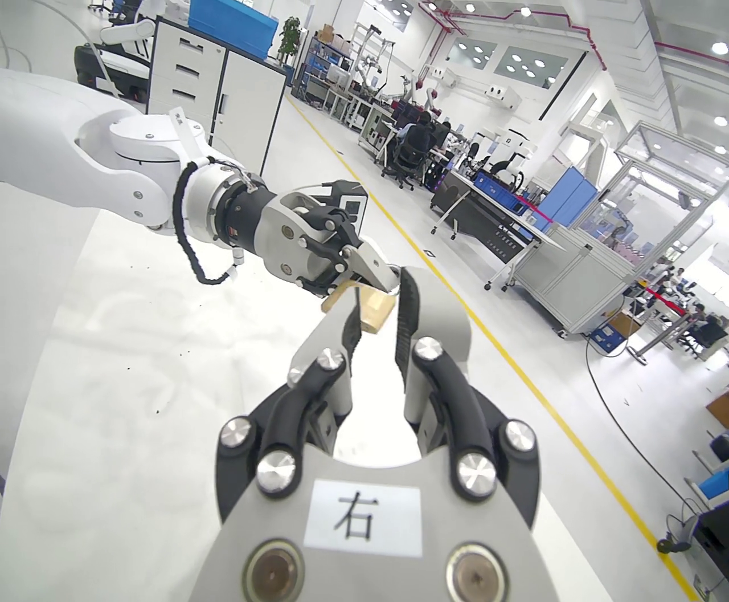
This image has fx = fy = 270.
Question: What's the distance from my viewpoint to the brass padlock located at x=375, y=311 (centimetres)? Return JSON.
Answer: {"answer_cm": 19.1}

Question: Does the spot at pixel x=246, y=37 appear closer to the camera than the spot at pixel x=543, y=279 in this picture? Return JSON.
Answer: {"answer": true}

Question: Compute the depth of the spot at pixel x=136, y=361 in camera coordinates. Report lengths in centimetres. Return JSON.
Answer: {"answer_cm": 30.6}

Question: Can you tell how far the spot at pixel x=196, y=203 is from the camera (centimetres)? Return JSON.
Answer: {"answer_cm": 22.2}

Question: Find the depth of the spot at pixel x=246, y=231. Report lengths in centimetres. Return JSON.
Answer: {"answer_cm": 22.7}

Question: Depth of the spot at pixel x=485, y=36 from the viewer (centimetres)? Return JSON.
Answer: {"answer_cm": 547.5}

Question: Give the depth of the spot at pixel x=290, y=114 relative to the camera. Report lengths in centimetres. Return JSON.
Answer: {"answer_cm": 504.7}

